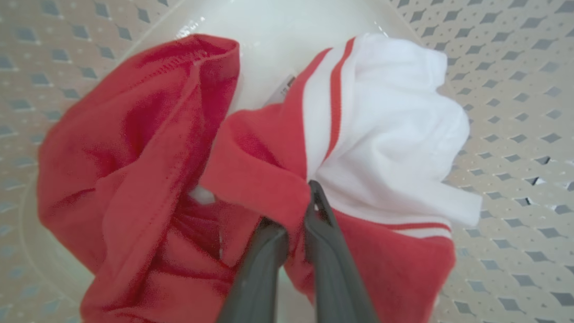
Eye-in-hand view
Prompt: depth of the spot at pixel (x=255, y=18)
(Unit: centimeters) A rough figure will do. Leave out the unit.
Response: 16

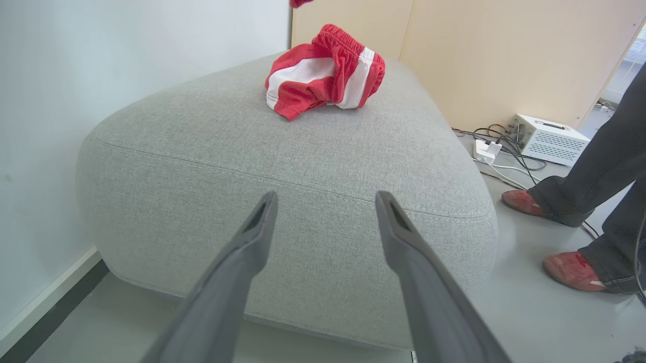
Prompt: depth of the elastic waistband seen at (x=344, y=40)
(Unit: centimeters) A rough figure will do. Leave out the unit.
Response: 30

